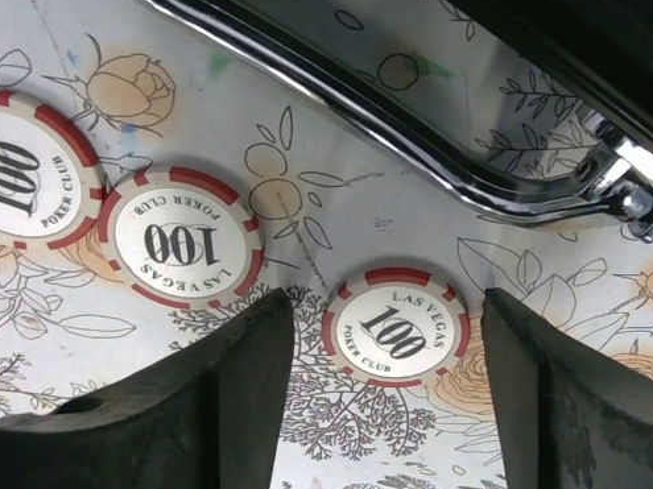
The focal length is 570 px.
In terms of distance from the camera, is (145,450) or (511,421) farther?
(511,421)

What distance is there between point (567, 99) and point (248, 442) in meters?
0.095

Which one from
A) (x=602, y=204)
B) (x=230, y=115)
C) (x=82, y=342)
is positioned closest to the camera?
(x=602, y=204)

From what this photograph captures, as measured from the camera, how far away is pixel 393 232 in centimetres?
14.0

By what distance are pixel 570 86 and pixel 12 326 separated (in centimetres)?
15.7

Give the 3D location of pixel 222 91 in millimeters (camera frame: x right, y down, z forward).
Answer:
(-22, -33, 126)

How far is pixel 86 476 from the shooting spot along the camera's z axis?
0.053 m

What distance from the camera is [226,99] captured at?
0.127m

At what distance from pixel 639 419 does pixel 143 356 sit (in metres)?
0.140

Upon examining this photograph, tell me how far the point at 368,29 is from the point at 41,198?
86 mm

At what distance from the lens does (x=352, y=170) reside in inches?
5.21

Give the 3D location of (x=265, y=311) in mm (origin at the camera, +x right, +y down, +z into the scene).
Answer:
(-13, 15, 127)

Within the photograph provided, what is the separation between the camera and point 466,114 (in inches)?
4.81

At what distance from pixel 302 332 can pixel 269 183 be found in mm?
46

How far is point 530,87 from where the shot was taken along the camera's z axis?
0.385 ft

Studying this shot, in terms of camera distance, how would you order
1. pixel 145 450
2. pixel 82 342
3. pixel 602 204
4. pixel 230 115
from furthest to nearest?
pixel 82 342, pixel 230 115, pixel 602 204, pixel 145 450

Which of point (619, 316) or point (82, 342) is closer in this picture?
point (619, 316)

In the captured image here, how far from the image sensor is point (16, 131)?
5.23 inches

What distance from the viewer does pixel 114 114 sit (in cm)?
13.1

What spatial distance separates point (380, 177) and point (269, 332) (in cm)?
4.3

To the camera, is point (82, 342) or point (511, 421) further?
point (82, 342)

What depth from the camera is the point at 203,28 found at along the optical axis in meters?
0.111

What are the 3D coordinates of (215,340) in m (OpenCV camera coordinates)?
(-0.020, 0.018, 0.109)
